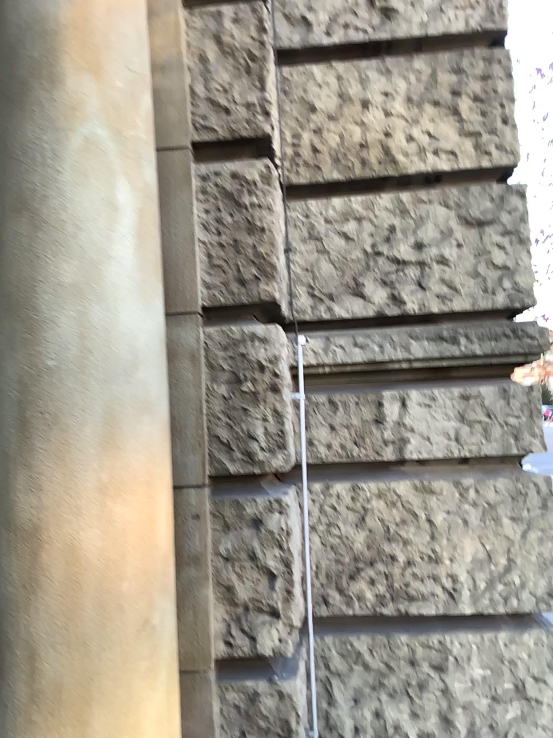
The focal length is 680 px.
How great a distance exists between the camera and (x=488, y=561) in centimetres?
227

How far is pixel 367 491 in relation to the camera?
91.7 inches

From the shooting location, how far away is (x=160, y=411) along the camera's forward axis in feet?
4.86

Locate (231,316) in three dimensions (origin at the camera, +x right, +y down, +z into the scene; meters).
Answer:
(-0.14, -0.16, 2.02)

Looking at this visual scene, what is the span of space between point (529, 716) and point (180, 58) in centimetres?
238

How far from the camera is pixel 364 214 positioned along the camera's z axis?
2.42m

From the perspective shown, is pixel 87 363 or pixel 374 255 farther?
pixel 374 255

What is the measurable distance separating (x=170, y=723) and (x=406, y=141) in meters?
1.98

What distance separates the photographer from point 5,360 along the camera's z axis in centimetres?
140

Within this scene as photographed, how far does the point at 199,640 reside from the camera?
75.9 inches

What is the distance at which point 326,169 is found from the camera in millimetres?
2446

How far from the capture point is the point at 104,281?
4.67 ft

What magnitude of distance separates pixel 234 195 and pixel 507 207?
1.00 metres

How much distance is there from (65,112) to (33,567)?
943mm

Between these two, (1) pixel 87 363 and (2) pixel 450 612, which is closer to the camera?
(1) pixel 87 363

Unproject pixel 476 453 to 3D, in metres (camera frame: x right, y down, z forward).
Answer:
(0.68, 0.29, 2.32)

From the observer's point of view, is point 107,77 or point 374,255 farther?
point 374,255

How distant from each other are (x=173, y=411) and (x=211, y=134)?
859 millimetres

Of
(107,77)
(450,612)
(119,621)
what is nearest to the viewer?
(119,621)

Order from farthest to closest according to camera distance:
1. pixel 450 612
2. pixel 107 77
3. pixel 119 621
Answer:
1. pixel 450 612
2. pixel 107 77
3. pixel 119 621

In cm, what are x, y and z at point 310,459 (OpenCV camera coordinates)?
(12, 31, 237)

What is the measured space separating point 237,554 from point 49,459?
77 cm

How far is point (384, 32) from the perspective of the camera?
2.46 meters
